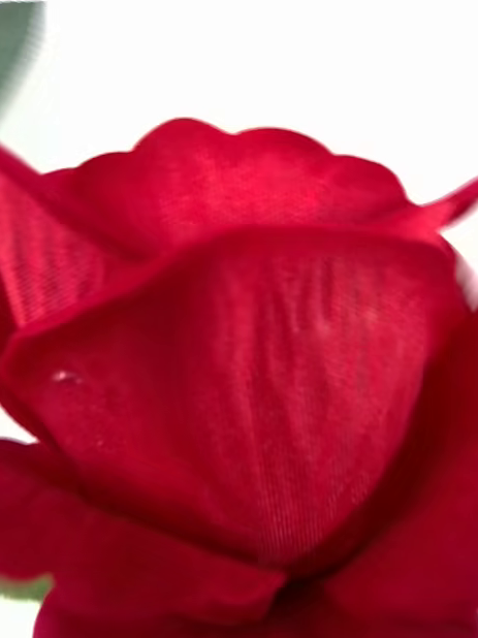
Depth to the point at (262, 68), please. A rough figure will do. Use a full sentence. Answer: The distance from the camera to the point at (262, 68) comes out to 0.16 m.
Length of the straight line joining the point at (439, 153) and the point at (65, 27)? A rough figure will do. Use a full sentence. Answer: The 3D distance between the point at (439, 153) and the point at (65, 27) comes to 0.15 m.
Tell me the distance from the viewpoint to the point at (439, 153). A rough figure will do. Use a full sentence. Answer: The point at (439, 153) appears at a camera distance of 0.16 m.
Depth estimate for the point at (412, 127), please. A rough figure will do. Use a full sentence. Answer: The point at (412, 127) has a depth from the camera of 0.17 m.
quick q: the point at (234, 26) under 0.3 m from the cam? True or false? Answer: True
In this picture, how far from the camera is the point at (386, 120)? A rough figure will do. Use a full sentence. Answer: The distance from the camera to the point at (386, 120) is 0.17 m.
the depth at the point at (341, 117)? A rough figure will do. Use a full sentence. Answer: In this image, the depth of the point at (341, 117) is roughly 0.17 m.
